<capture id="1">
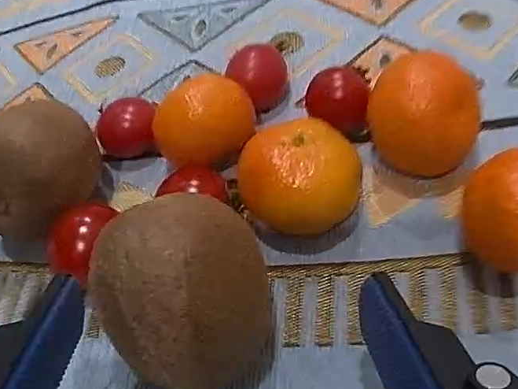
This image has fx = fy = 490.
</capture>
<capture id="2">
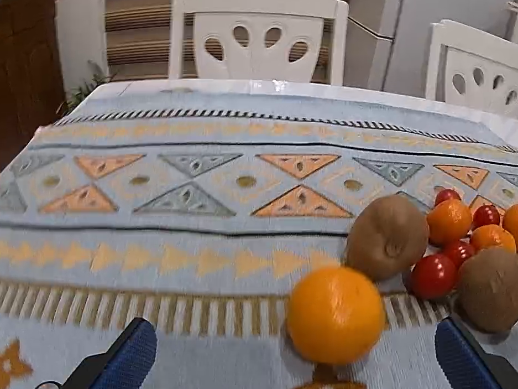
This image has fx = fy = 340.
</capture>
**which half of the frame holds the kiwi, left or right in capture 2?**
right

